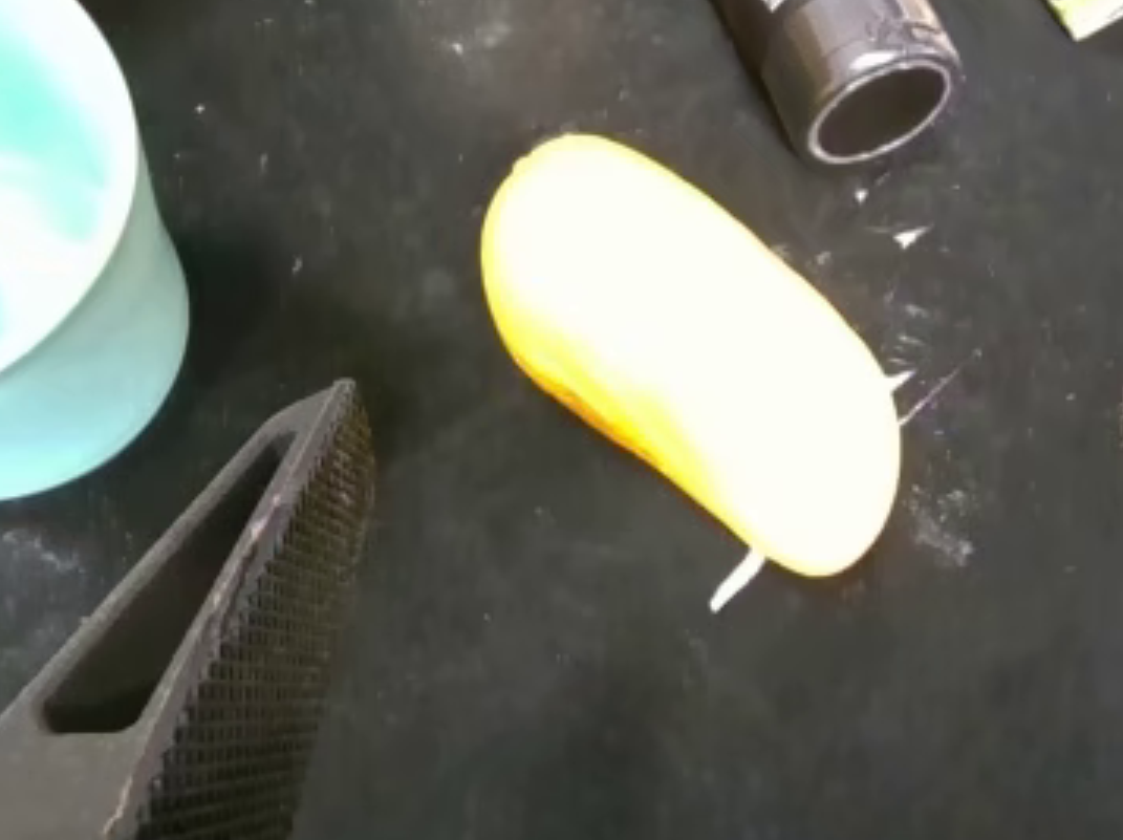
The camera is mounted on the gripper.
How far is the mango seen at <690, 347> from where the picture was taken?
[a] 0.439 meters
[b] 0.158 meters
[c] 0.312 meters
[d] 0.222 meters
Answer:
[d] 0.222 meters
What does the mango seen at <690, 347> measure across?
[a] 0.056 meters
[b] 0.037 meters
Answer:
[a] 0.056 meters
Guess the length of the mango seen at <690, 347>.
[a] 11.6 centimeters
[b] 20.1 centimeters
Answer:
[a] 11.6 centimeters
